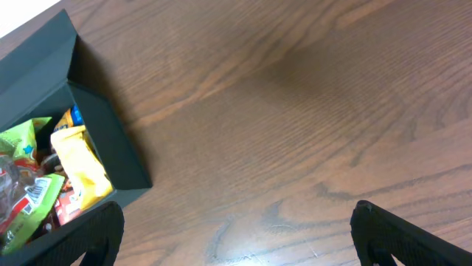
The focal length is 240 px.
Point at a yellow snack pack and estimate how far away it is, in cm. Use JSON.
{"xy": [82, 166], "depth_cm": 30.9}
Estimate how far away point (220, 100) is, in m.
0.36
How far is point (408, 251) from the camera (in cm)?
6.5
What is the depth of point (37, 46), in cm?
47.7
